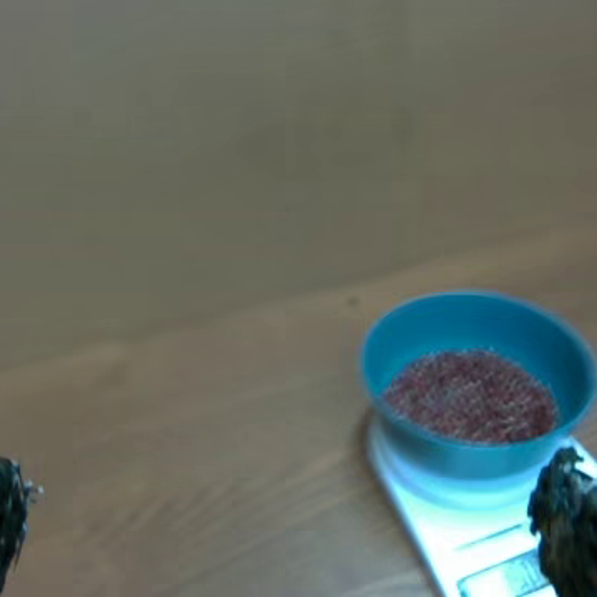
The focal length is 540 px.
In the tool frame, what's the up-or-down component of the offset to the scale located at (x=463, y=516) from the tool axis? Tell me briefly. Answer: 236 mm down.
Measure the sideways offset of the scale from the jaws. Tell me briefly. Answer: Roughly 127 mm to the right.
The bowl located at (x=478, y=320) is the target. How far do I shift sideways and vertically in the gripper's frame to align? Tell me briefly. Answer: You'd move 166 mm to the right and 150 mm down.
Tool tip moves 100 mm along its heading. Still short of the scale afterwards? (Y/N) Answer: Y.
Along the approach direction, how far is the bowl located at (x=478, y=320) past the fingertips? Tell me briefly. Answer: 342 mm forward.
